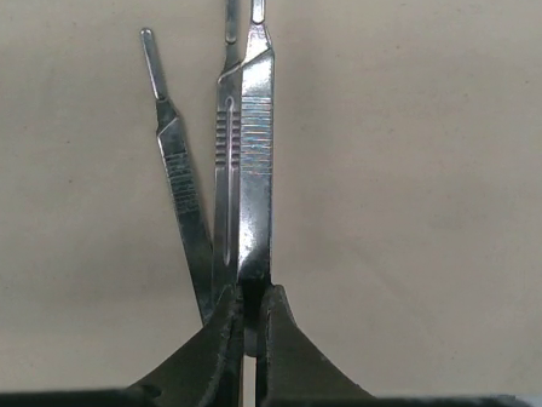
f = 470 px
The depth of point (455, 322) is 0.209 m.
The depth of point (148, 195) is 0.177 m.
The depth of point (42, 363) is 0.193 m.
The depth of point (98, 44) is 0.160 m.
